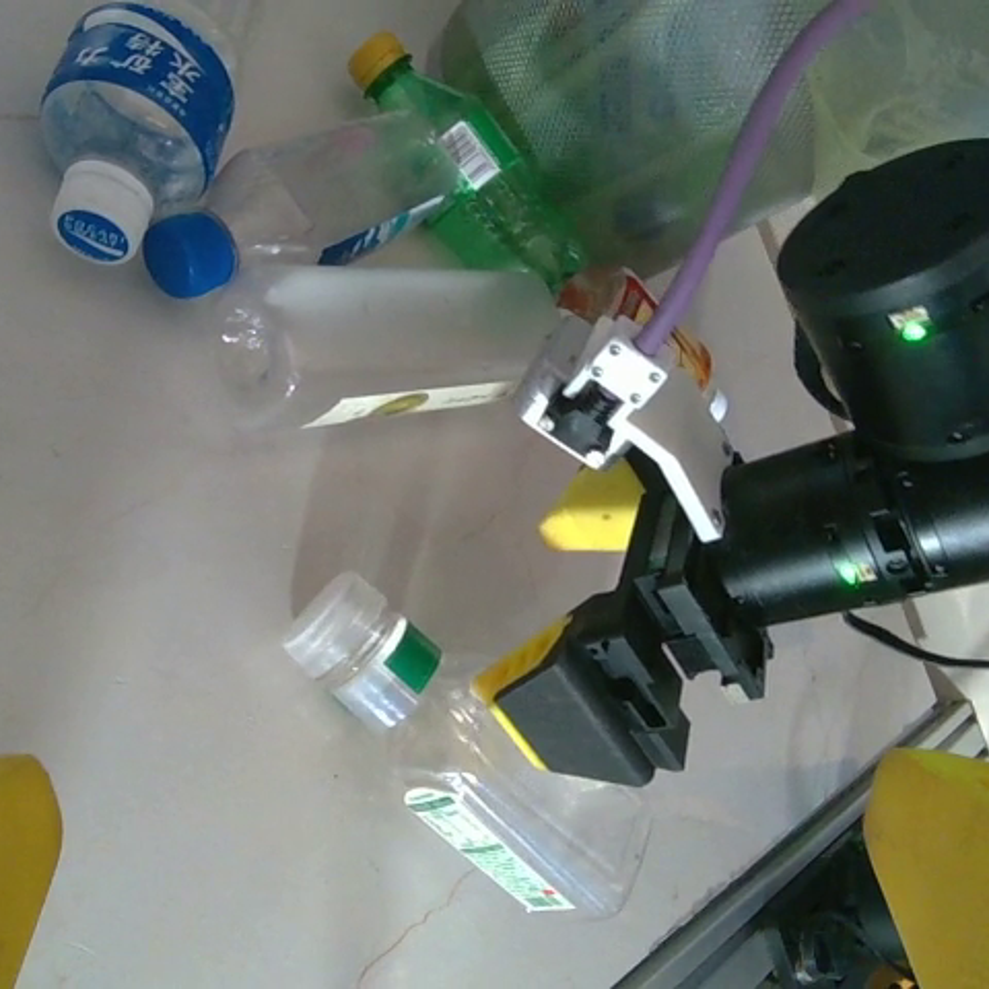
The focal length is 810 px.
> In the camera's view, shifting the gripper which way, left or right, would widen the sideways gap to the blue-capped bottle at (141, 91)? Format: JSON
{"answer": "right"}
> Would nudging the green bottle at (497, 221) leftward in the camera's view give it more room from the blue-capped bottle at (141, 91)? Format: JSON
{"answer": "no"}
